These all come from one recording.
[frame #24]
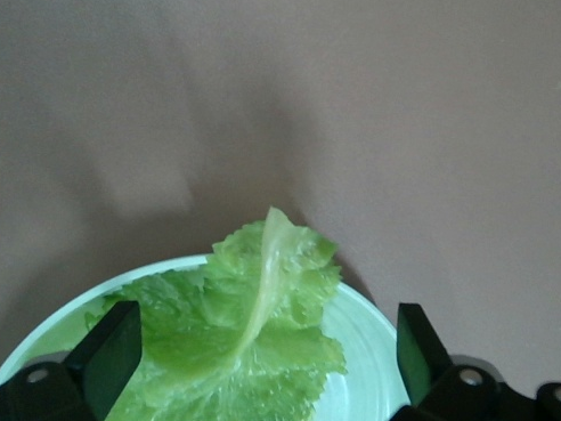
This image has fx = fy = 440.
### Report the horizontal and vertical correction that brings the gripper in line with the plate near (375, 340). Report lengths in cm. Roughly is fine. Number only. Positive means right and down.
[+5, +3]

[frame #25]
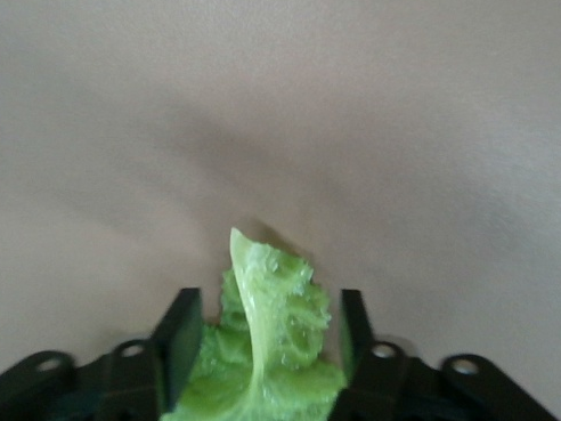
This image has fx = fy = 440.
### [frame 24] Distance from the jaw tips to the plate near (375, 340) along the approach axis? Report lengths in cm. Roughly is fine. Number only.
4

